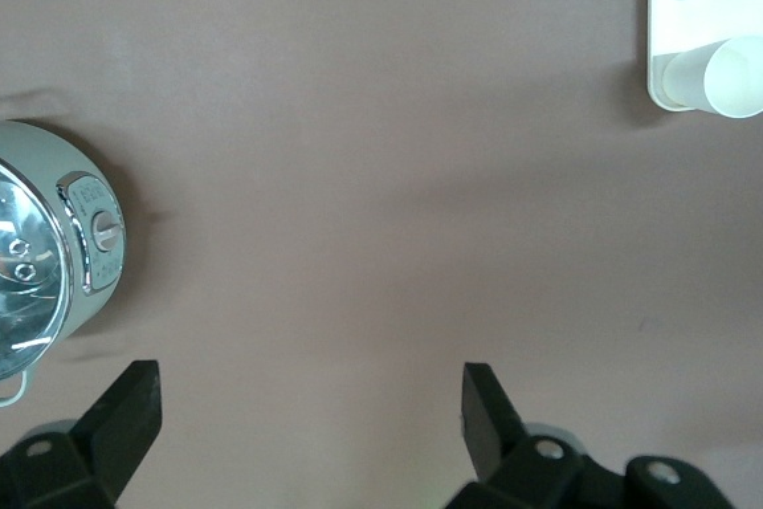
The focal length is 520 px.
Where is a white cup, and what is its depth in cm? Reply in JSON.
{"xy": [717, 78], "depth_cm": 47.1}
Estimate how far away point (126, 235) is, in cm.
59.8
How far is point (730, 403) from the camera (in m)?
0.639
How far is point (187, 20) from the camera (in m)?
0.547
